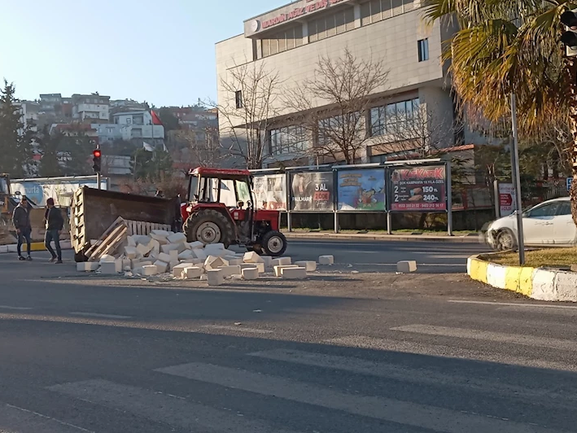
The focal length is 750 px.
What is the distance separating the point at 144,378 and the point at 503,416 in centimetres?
293

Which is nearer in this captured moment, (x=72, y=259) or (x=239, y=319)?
(x=239, y=319)

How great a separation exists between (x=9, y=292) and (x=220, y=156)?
123ft

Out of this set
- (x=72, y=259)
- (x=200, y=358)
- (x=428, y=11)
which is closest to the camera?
(x=200, y=358)

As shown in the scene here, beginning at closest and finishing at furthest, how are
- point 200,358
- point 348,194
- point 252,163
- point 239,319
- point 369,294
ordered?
point 200,358 → point 239,319 → point 369,294 → point 348,194 → point 252,163

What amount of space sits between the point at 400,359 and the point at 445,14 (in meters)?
9.55

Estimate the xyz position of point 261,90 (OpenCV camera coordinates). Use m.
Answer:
(-1.98, -9.28, 55.61)

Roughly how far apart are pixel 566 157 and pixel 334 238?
11094 millimetres

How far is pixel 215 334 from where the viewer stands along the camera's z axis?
8.24 m

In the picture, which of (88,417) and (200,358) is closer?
(88,417)

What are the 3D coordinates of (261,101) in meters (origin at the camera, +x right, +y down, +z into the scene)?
(-1.94, -8.32, 54.39)

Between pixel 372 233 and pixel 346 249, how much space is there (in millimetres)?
9027

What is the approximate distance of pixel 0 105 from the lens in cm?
7680

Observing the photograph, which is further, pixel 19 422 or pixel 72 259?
pixel 72 259

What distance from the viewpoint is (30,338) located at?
27.4 feet

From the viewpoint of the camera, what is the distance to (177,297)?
1205cm

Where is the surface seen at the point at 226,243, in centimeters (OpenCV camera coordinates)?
(-164, 73, 2005)

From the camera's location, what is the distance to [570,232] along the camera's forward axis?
61.9 ft

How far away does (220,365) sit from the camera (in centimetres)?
667

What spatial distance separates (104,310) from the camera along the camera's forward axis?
1060cm

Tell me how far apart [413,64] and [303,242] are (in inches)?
955

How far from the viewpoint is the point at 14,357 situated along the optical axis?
7.28 m

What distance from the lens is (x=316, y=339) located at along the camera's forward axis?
25.4 feet
